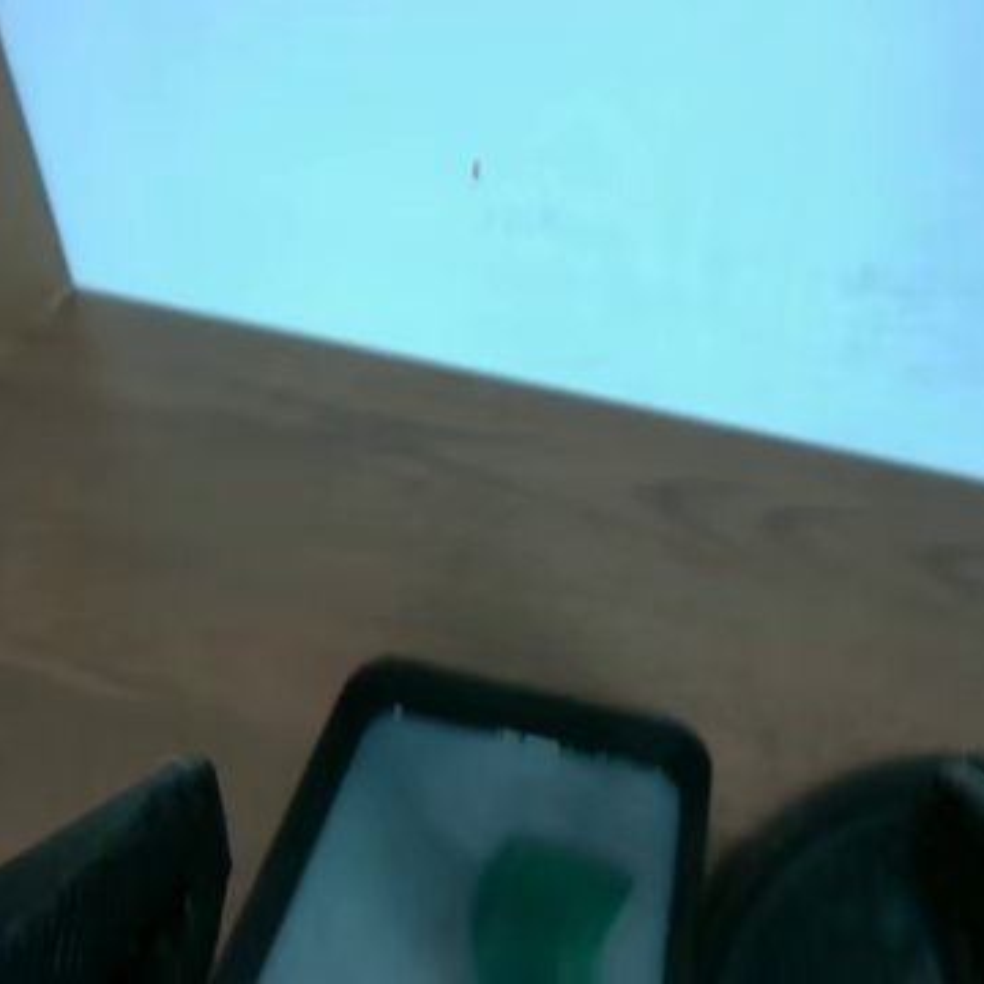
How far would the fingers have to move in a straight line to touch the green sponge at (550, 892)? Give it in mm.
323 millimetres
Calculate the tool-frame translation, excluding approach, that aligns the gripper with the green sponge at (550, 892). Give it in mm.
left by 9 millimetres, down by 254 millimetres
